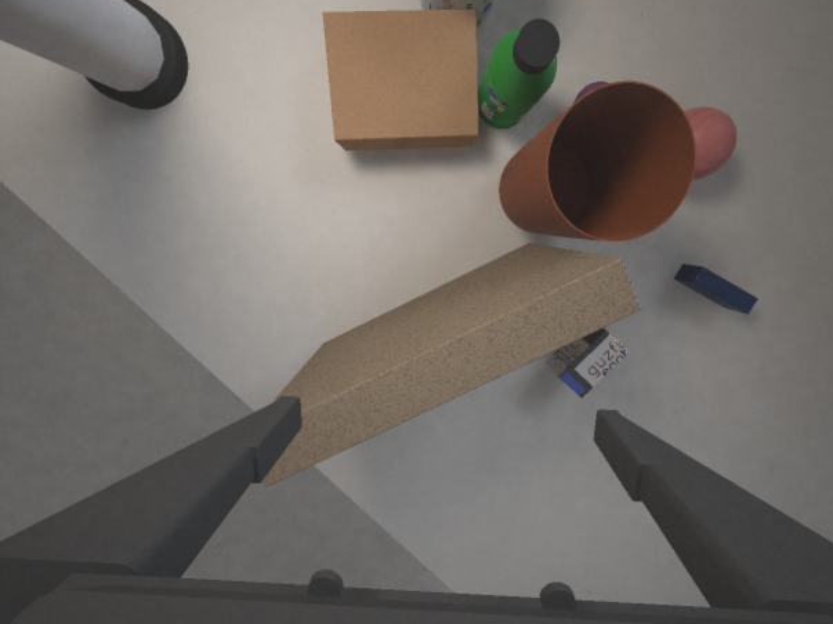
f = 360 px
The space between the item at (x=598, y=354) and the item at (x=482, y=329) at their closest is 8.0 cm.
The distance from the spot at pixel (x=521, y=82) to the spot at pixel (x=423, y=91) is 9.0 cm.
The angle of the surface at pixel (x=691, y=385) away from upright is 90°.
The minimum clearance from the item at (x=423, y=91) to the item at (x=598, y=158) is 3.9 cm.
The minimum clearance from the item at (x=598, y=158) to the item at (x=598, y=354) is 10.8 cm.
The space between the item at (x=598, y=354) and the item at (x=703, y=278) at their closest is 9.9 cm.
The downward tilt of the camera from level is 76°.
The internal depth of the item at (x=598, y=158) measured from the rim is 15.0 cm.
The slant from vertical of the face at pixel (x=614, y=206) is 1°.
